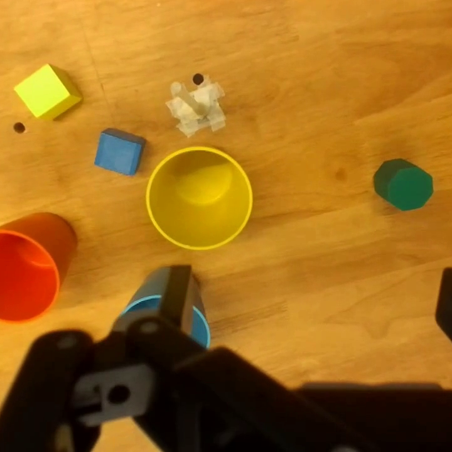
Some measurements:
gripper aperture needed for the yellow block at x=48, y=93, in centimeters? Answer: about 4.0 centimeters
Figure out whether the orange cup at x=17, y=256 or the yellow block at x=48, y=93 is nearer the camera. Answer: the yellow block
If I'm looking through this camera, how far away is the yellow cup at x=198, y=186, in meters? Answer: about 0.418 meters
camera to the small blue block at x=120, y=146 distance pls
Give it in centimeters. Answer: about 37.7 centimeters
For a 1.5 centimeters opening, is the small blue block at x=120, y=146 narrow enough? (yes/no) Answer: no
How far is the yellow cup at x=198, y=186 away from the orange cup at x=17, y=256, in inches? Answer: about 7.1 inches
